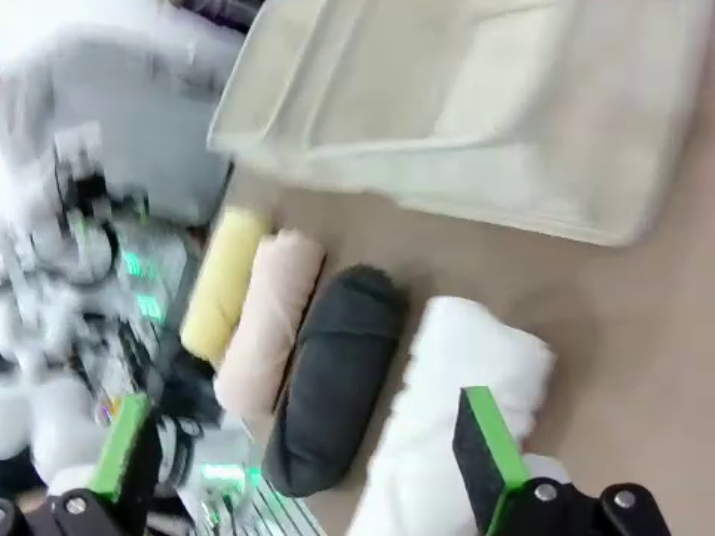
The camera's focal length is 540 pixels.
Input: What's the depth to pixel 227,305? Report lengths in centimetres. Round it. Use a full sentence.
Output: The range from the camera to pixel 227,305 is 75 centimetres.
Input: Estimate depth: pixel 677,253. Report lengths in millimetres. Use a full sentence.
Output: Pixel 677,253 appears at a camera distance of 275 millimetres.
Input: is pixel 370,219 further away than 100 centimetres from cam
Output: No.
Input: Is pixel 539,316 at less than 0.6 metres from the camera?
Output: Yes.
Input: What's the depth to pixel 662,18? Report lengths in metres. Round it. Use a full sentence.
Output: The camera sees pixel 662,18 at a depth of 0.29 metres.
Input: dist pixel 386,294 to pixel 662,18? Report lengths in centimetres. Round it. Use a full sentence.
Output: The 3D distance between pixel 386,294 and pixel 662,18 comes to 30 centimetres.
